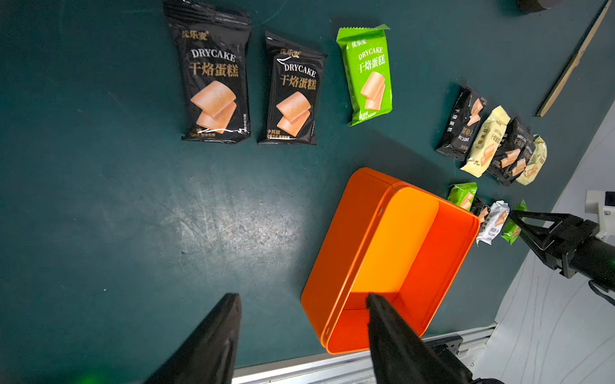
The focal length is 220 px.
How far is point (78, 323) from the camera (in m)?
0.167
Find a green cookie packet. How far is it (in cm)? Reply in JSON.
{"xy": [462, 194], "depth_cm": 31.5}
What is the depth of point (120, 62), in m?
0.133
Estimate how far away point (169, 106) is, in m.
0.150
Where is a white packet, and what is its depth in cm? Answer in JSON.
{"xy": [492, 226], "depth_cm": 38.3}
